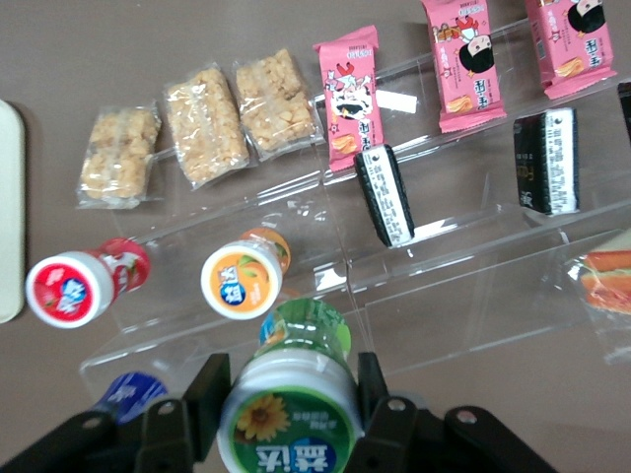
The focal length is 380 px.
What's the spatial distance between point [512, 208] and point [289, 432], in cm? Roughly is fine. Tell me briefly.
They're about 36 centimetres apart.

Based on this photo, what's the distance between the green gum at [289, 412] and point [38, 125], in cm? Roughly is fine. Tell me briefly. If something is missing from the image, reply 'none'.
Best guess: 46 centimetres.

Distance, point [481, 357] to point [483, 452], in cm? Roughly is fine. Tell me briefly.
Straight line: 39 centimetres.

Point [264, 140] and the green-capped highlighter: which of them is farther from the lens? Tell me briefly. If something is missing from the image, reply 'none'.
none

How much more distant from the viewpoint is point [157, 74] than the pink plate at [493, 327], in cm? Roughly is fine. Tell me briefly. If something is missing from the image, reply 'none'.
none

